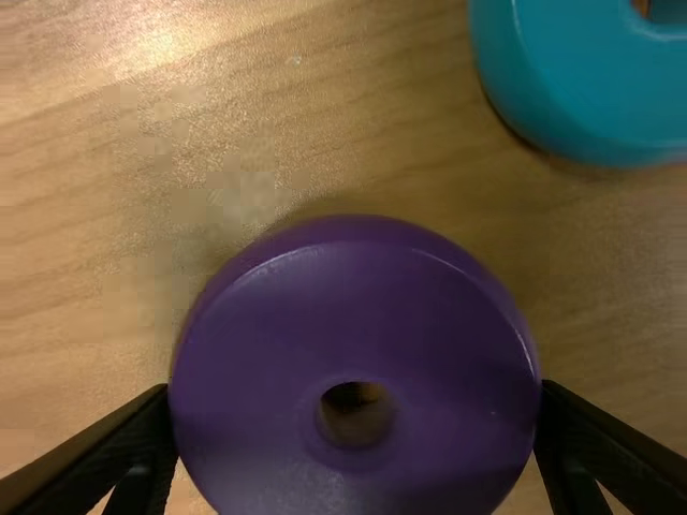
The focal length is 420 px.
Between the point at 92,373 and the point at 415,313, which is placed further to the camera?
the point at 92,373

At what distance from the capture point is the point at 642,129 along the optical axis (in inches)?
2.85

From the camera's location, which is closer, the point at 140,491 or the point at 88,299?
the point at 140,491

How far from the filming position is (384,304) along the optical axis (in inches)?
2.94

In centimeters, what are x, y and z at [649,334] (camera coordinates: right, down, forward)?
(7.5, 2.0, 10.3)

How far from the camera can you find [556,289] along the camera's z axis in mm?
100

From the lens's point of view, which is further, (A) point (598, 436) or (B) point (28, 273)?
(B) point (28, 273)

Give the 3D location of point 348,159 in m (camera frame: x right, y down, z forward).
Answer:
(0.000, -0.021, 0.092)

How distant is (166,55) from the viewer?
8.7cm

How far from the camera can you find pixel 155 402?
74 millimetres

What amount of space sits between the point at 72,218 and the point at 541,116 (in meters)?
0.101

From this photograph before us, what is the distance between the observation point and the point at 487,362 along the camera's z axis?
0.077m

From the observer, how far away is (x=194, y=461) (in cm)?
8.1

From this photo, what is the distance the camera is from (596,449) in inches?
2.47

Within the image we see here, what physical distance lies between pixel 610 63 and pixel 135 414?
0.099 meters

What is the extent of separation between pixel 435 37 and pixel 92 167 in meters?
0.079

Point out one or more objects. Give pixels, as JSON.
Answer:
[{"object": "purple ring", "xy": [354, 283]}]

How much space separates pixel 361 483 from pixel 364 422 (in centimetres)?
1.3
